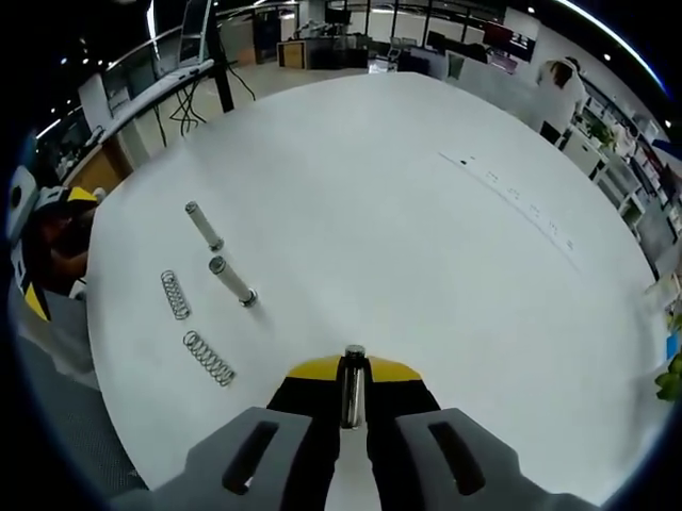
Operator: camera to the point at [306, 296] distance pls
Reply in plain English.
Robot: Approximately 17.8 cm.
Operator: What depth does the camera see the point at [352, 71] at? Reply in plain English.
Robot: Roughly 330.3 cm from the viewpoint.
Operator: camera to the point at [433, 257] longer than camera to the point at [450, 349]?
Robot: Yes
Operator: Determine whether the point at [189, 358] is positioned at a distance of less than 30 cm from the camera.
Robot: Yes
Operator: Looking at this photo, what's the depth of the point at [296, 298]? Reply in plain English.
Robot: It's 17.6 cm away.
